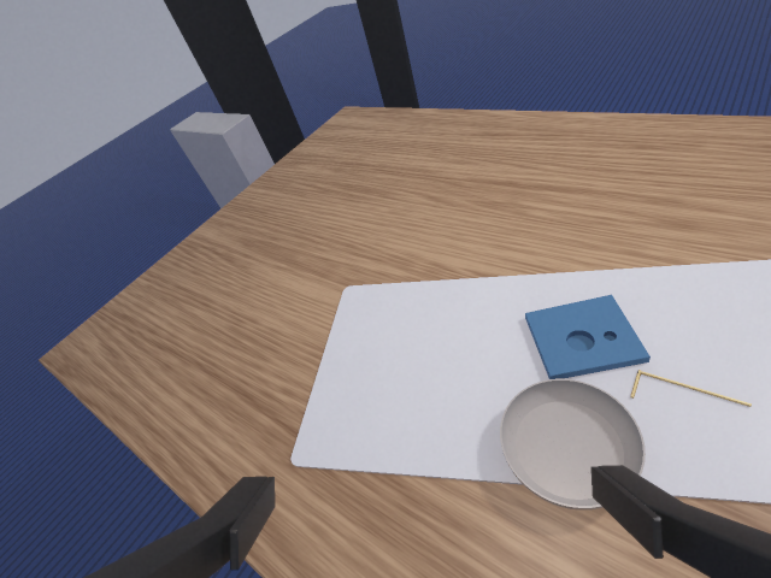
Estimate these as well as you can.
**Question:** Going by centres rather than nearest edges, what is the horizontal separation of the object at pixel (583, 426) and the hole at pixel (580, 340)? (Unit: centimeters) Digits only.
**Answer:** 10.8

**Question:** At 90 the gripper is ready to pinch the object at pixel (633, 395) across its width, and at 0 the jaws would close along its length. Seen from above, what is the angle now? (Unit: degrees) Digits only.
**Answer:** 34

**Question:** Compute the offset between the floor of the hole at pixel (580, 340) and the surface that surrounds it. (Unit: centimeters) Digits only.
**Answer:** 0.8

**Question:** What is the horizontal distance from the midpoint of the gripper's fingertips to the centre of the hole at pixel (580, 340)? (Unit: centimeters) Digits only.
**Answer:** 23.9

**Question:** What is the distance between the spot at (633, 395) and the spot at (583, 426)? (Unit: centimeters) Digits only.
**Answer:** 5.4

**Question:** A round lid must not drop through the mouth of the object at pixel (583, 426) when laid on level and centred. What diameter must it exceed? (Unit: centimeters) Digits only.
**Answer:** 10.5

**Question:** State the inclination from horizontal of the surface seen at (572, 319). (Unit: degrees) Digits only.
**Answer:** 0

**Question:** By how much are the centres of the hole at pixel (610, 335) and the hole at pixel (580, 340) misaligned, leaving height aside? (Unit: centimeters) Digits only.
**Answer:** 2.8

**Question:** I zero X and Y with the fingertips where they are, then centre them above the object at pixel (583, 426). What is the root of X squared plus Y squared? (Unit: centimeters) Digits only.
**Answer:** 13.3

